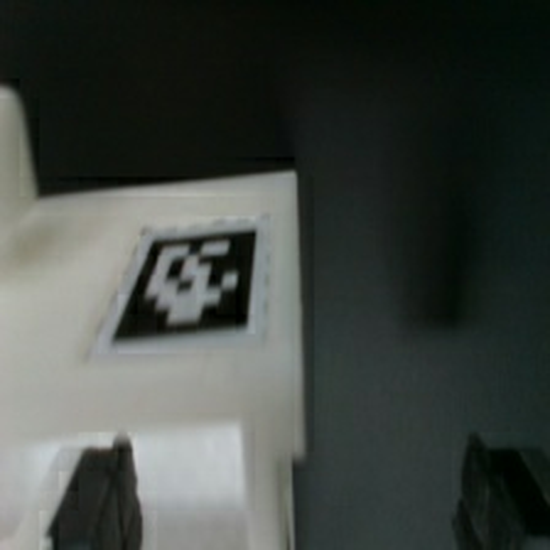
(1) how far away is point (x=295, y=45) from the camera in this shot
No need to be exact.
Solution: 10 cm.
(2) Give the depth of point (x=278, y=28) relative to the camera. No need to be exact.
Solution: 10 cm.
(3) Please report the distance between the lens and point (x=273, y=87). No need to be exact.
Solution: 10 cm.
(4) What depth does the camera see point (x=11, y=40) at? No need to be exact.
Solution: 10 cm.
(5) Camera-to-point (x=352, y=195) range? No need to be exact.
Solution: 11 cm.
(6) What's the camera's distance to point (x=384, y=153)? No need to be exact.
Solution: 10 cm.
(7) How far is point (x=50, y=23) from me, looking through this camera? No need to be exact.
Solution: 10 cm.
